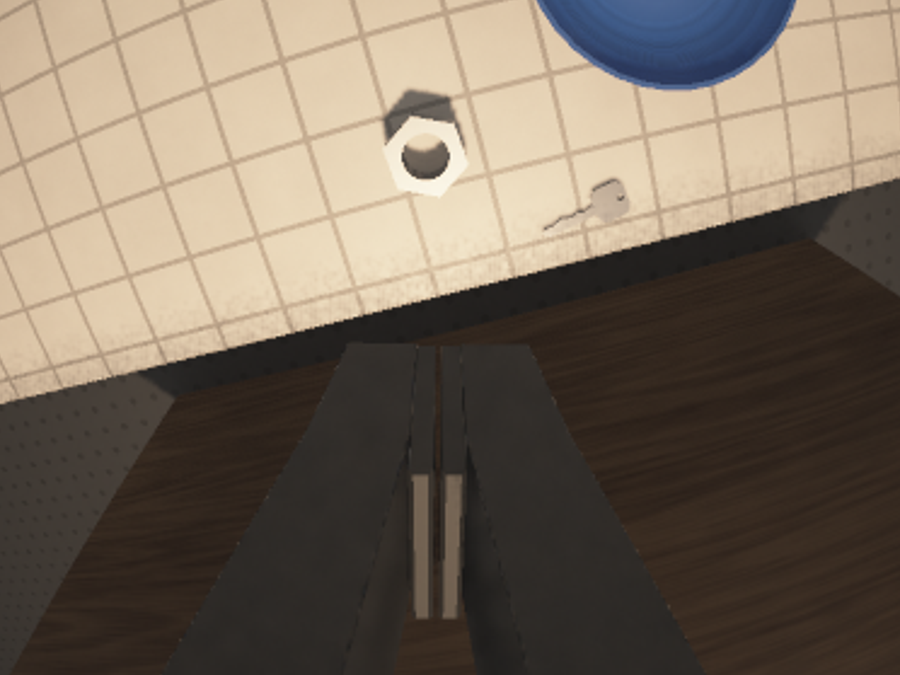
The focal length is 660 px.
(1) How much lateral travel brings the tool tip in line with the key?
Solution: 8.8 centimeters right
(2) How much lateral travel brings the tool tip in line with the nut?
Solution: 0.8 centimeters left
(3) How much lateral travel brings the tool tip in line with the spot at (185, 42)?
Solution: 14.0 centimeters left
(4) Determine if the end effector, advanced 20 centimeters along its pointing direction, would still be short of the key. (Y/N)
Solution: Y
